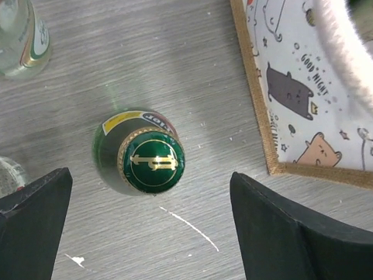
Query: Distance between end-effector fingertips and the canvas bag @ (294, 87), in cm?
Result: 16.6
